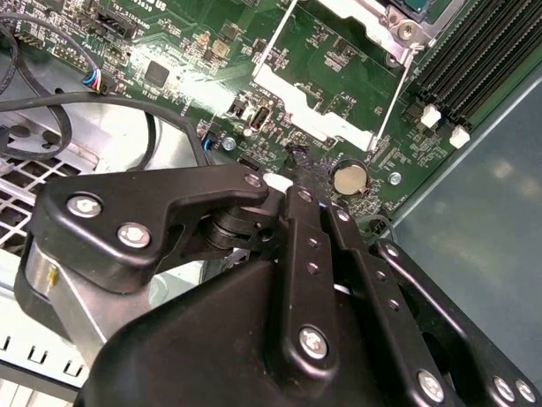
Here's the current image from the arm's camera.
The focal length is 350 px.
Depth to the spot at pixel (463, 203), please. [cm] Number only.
17.6
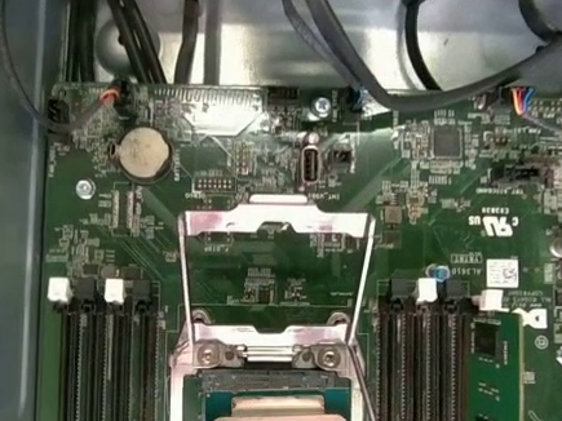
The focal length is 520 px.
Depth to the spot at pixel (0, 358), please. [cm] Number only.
16.6
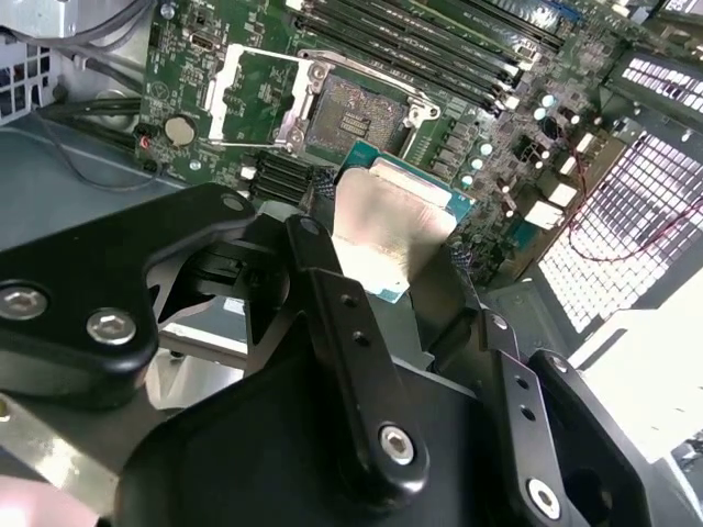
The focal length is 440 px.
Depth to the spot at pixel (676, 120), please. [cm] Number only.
22.8
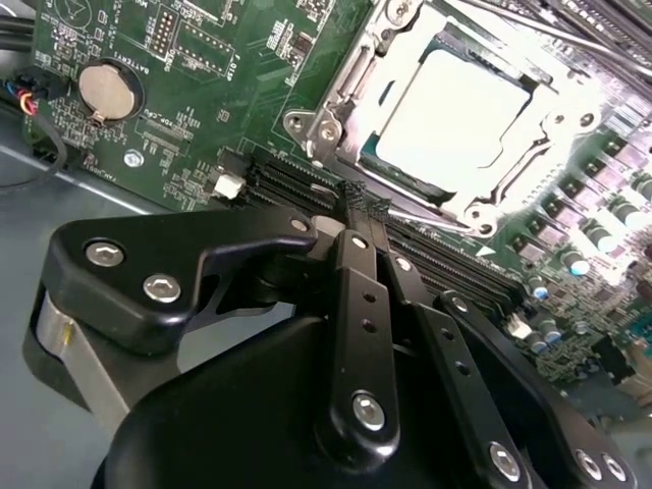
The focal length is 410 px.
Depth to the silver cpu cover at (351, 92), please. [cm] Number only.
14.3
